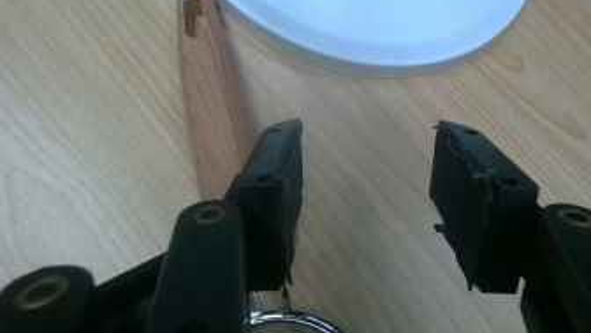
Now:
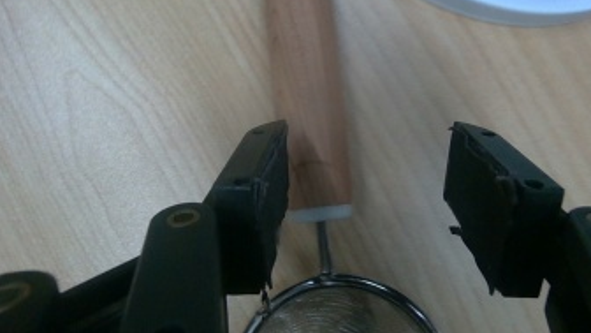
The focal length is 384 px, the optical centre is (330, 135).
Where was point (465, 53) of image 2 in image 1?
[362, 105]
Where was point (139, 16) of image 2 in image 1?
[74, 114]
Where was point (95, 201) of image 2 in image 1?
hidden
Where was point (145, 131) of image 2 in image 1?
[83, 212]
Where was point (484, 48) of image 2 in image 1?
[378, 99]
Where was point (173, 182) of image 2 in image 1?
[112, 255]
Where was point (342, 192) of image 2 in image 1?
hidden
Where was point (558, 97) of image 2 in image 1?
hidden
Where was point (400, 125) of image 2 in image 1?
[314, 174]
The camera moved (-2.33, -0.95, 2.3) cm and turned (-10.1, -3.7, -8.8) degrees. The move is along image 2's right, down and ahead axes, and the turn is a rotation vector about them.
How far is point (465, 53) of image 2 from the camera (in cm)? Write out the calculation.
Match in image 1: (362, 105)
Lens distortion: small
Without the rotation = (362, 105) rotated by (10.1, 3.7, 8.8) degrees = (398, 42)
Parallax in x = 398 - 465 = -67 px
Pixels from centre = 398 - 330 = 68 px
Depth = (focal length · move right - pixels from centre · move ahead) / parallax = (384 · (-2.33) - 68 · 2.3) / (-67) = (-894.72 - 156.4) / (-67) = -1051.12 / (-67) = 15.7 cm
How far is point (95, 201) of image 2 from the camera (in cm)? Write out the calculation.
Match in image 1: hidden, so can't triangulate
Depth by eye ≈ 12.7 cm
